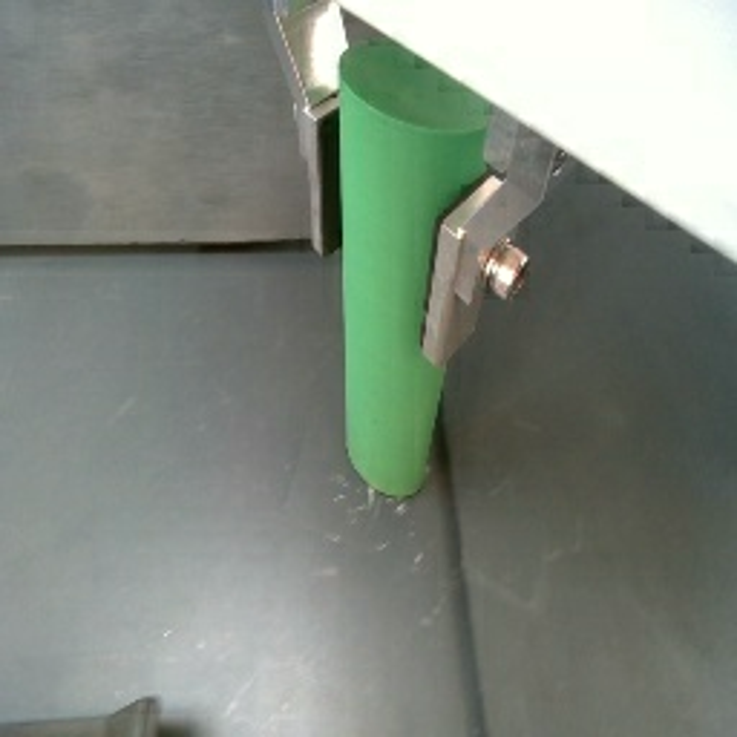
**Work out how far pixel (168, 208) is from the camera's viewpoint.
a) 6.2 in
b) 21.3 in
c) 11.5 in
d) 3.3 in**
c

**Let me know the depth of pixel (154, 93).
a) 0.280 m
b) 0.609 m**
a

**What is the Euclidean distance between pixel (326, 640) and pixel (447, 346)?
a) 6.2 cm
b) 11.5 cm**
b

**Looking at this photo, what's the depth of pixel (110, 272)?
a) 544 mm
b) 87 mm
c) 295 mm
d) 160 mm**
c

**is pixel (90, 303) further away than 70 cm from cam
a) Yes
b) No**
b

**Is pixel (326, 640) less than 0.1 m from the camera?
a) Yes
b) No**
b

